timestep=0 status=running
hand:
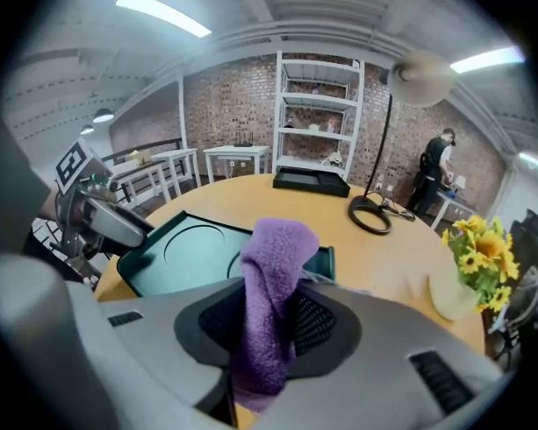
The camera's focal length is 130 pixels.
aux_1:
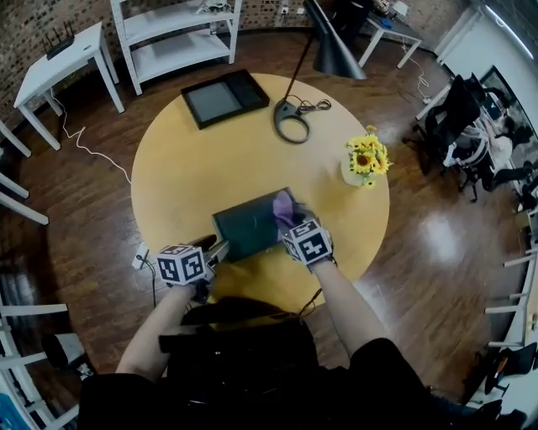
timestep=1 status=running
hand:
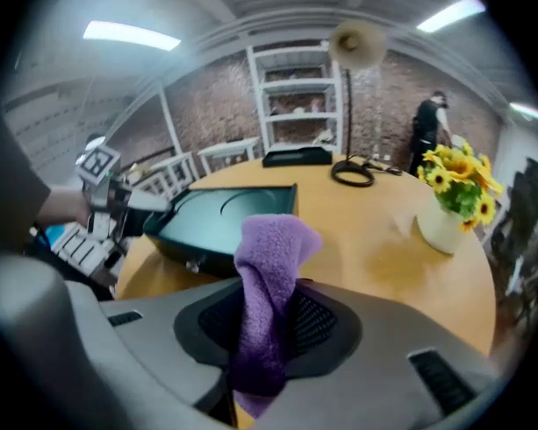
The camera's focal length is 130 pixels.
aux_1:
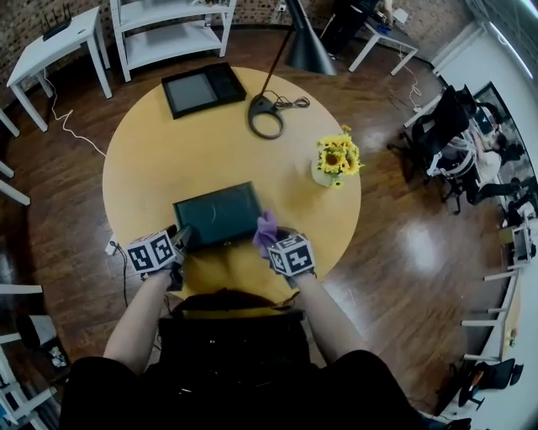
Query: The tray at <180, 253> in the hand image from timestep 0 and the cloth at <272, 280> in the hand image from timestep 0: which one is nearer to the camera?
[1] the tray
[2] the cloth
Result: [2]
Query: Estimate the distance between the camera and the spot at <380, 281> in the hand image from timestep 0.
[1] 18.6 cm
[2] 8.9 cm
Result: [1]
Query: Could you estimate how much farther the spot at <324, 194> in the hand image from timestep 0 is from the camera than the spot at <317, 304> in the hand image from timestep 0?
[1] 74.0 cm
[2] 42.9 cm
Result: [2]
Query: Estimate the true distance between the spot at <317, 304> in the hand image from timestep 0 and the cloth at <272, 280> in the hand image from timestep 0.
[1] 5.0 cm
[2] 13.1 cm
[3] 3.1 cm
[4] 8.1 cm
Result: [3]
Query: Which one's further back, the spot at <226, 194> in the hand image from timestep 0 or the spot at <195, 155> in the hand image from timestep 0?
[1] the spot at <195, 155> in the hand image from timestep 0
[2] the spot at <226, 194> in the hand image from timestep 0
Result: [1]
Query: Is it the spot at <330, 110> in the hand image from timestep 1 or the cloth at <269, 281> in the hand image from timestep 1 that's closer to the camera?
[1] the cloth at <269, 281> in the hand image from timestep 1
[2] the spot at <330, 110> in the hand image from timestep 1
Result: [1]
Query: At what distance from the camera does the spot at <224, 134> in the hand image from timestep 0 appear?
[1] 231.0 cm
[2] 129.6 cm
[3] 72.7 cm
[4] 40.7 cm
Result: [1]
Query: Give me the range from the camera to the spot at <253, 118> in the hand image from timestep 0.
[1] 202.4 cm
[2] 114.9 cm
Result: [1]
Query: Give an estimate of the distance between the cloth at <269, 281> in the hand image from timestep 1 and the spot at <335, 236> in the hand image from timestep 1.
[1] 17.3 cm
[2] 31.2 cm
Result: [1]
